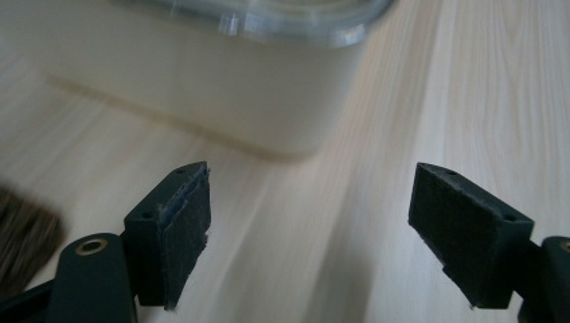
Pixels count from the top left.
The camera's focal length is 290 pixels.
What's the depth to the point at column 41, row 277 in cm? Round it. Format: JSON
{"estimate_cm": 12}
Need depth of the point at column 356, row 162 from the camera. Use cm. Round it. Format: JSON
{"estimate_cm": 15}
Which object has the greater depth, the point at column 213, row 238 or the point at column 480, row 217? Format: JSON
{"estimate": "point at column 213, row 238"}
Could you estimate how far the point at column 484, row 175 is from the camera in cm? Round it. Format: JSON
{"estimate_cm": 14}
Determine the distance from the point at column 7, row 172 to the point at column 356, row 162. Use cm. Round it. Format: JSON
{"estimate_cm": 17}
Tell me how far it is between the point at column 215, row 120 and the point at column 41, row 277. Use cm. Round it. Format: JSON
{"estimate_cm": 10}
Depth of the point at column 215, row 120 from the viewer in cm? Round it. Format: JSON
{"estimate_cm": 14}
Give me the depth of the point at column 7, row 172. Use cm. Round it. Format: JSON
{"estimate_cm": 14}
